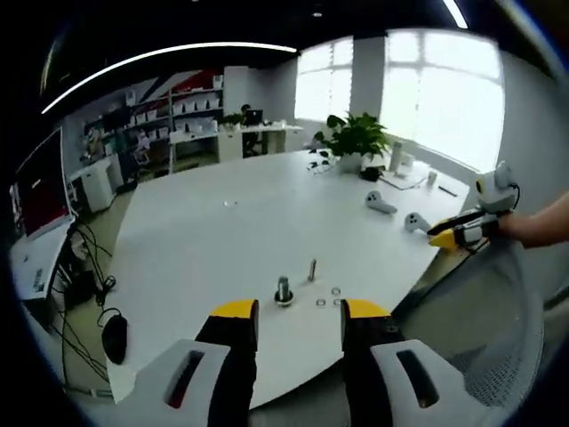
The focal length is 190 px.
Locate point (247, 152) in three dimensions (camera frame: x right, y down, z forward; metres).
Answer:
(-1.077, -1.411, 3.823)

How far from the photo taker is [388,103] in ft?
7.45

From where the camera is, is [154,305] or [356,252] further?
[356,252]

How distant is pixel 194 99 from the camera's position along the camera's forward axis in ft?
13.02

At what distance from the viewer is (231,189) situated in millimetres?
769

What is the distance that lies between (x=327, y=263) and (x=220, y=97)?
229.13 inches

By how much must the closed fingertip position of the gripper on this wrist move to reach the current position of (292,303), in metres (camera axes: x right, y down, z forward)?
(-0.006, 0.117, 0.216)

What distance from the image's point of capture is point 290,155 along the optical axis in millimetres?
1316

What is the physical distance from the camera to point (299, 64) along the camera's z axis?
3610 mm

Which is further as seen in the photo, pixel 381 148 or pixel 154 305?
pixel 381 148

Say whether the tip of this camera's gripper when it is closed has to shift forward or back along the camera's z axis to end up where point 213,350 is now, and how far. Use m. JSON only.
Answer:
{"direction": "back", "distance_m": 0.069}

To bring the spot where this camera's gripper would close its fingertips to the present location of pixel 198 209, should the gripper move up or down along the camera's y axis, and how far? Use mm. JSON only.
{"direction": "up", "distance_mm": 80}

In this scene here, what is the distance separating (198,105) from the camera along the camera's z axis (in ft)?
13.46

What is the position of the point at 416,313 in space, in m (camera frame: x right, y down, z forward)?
(0.249, 0.200, 0.299)

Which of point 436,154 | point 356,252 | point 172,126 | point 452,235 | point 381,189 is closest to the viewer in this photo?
point 452,235

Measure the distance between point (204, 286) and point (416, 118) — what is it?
2953mm

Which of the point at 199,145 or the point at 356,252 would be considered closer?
the point at 356,252

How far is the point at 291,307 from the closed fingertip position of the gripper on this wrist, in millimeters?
241

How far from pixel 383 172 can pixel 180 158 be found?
15.667 feet

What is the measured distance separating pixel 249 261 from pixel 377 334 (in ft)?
1.31

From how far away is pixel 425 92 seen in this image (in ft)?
5.62

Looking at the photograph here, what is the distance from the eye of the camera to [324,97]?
11.118 ft

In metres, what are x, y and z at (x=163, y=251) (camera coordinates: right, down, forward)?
(-0.375, 0.094, 0.424)

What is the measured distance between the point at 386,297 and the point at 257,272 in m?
0.29

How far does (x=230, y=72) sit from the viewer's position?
4152 millimetres

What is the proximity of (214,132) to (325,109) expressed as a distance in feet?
7.50

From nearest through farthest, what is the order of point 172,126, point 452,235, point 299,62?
point 452,235
point 299,62
point 172,126
